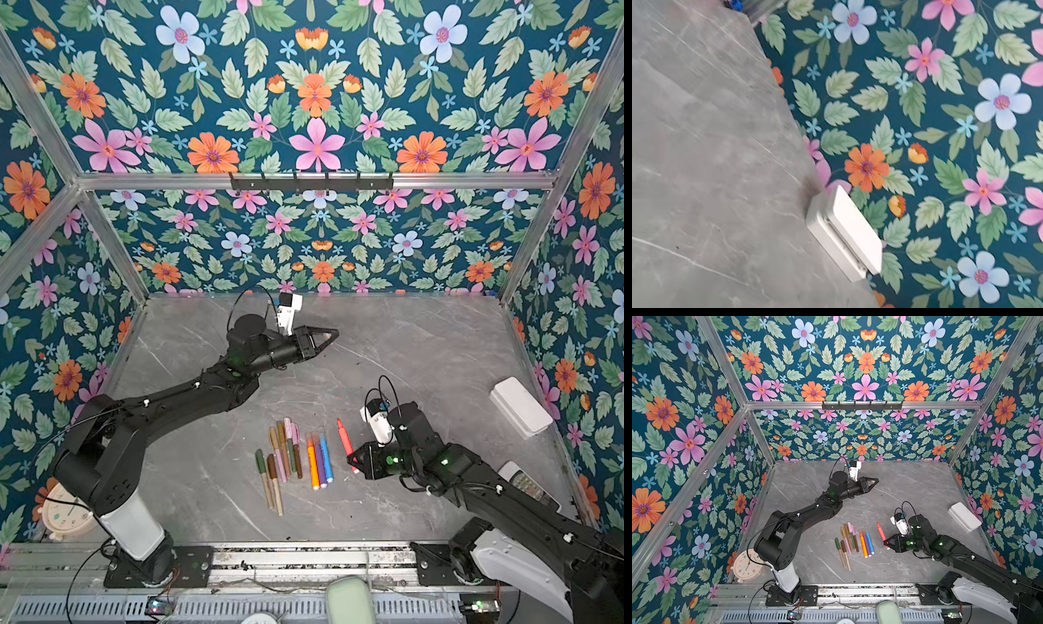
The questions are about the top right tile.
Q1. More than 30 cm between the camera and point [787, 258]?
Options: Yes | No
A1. Yes

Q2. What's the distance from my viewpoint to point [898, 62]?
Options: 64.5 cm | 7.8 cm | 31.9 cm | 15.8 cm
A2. 64.5 cm

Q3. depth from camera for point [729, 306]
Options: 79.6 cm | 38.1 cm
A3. 38.1 cm

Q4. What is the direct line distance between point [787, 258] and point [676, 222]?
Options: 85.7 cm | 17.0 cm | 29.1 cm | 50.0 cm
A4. 17.0 cm

